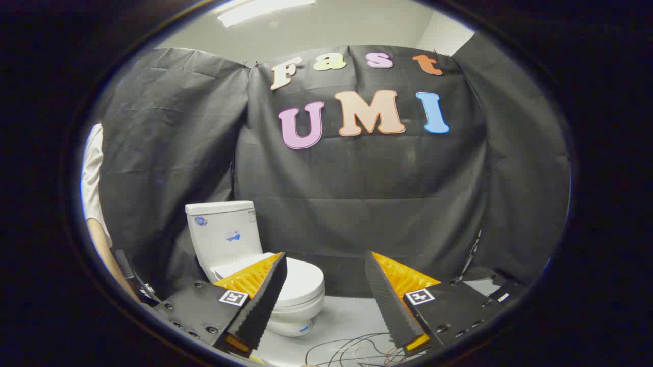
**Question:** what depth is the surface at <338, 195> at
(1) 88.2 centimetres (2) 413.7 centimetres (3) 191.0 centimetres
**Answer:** (1)

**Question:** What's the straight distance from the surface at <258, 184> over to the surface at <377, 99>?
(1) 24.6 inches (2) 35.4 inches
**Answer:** (2)

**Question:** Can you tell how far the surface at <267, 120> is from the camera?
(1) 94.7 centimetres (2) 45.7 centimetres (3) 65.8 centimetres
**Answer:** (1)

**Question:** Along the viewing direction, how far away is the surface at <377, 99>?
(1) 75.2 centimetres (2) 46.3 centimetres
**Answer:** (1)

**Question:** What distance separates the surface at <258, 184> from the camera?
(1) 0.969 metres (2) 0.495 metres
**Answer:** (1)

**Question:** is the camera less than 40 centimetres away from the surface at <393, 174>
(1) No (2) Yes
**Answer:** (1)

